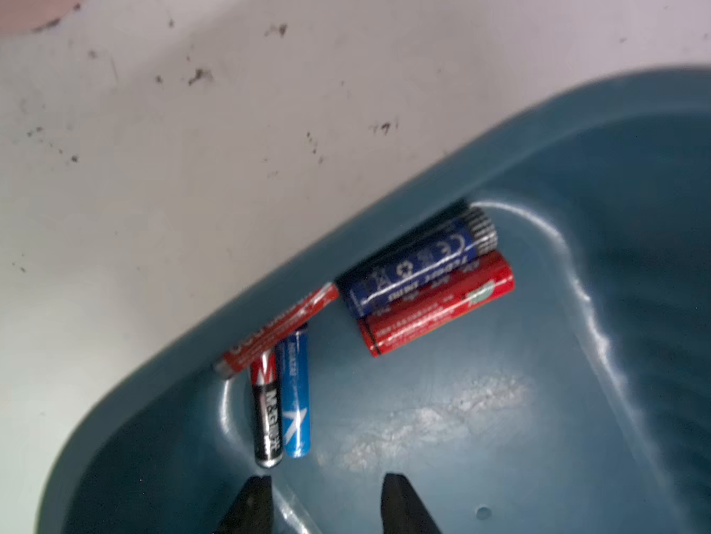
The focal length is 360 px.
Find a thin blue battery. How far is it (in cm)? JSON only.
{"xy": [293, 362], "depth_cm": 12.0}
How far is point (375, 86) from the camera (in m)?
0.11
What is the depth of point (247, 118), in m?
0.11
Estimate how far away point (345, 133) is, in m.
0.11
